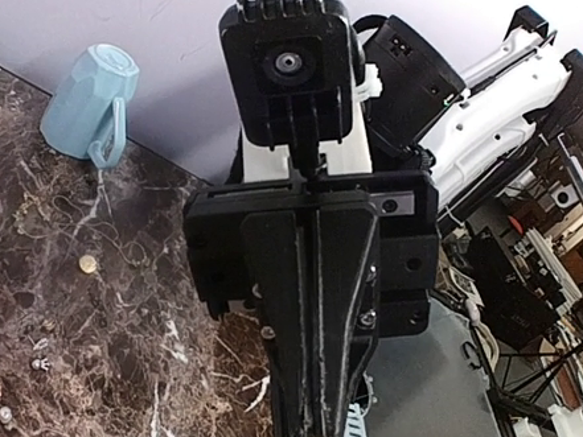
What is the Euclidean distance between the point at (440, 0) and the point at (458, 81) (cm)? around 40.5 centimetres
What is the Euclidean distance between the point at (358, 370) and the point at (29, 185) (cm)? around 36.3 centimetres
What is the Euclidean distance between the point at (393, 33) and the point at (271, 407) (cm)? around 33.3 centimetres
